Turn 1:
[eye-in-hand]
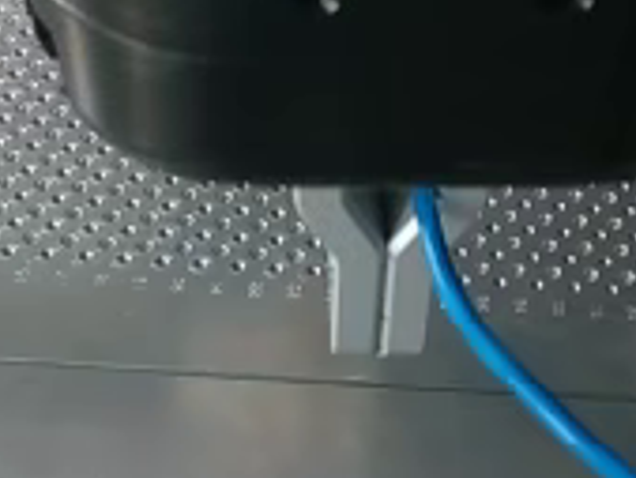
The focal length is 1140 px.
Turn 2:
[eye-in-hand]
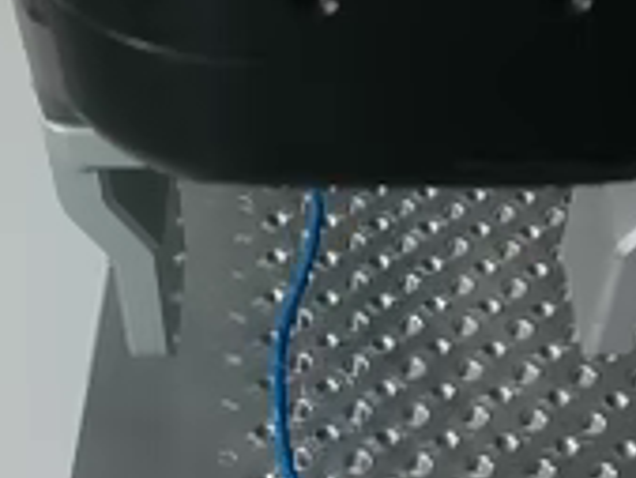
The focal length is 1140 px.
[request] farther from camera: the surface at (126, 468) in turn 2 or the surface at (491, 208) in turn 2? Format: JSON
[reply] {"estimate": "surface at (491, 208) in turn 2"}
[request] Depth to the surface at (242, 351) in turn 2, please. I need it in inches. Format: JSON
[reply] {"estimate_in": 15.8}
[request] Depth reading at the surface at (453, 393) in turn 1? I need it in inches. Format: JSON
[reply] {"estimate_in": 21.9}
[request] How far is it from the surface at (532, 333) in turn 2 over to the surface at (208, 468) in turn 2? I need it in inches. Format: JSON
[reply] {"estimate_in": 5.1}
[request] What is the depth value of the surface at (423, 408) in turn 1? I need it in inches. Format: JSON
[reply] {"estimate_in": 21.6}
